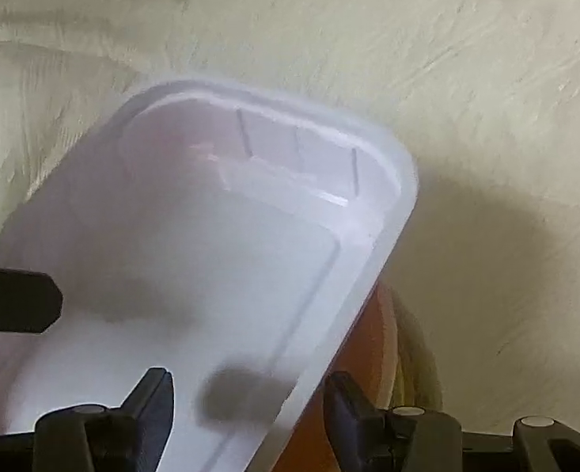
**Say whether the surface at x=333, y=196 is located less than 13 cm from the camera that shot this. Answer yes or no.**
no

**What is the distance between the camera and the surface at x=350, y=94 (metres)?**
0.387 m

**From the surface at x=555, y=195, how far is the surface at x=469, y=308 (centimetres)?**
9.2 cm

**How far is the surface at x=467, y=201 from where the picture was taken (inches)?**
13.6 in

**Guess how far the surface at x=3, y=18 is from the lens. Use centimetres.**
44.9 cm

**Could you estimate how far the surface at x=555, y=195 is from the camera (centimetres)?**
33.6 cm

